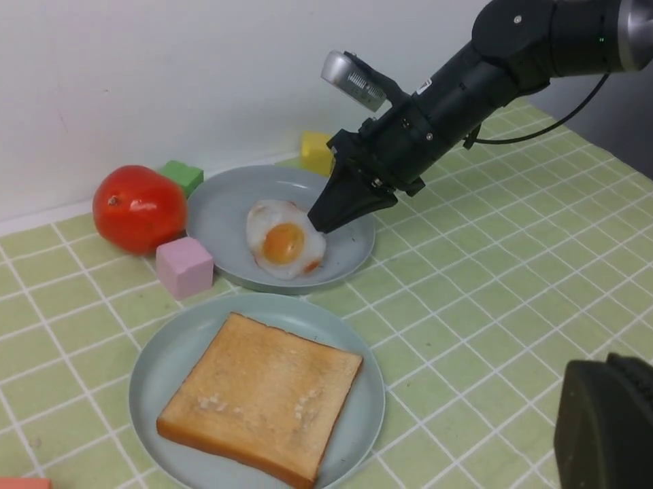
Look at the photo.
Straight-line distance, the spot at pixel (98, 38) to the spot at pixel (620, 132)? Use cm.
113.3 cm.
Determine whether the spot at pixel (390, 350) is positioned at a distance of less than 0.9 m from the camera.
Yes.
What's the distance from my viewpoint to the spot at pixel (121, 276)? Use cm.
57.6 cm.
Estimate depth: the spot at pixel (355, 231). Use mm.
669 mm.
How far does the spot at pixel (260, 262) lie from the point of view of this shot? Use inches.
23.5 in.
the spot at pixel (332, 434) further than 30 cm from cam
Yes.
